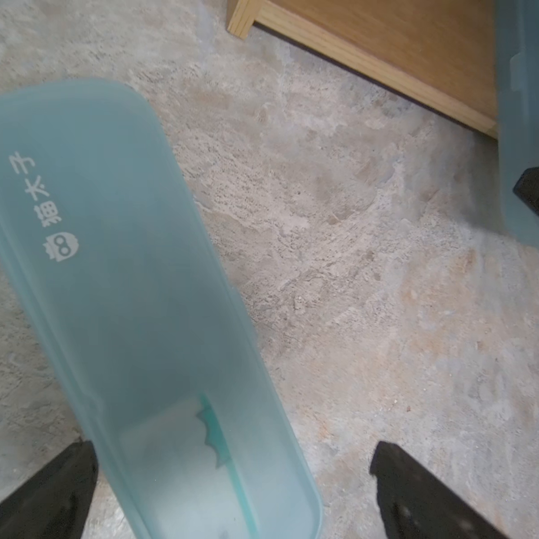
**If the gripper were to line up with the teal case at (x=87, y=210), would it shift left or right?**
Hmm, left.

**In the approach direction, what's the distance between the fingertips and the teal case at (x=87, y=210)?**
Looks like 5.6 cm.

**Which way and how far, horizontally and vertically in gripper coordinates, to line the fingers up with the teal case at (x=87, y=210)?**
It's 5.9 cm left and 5.7 cm up.

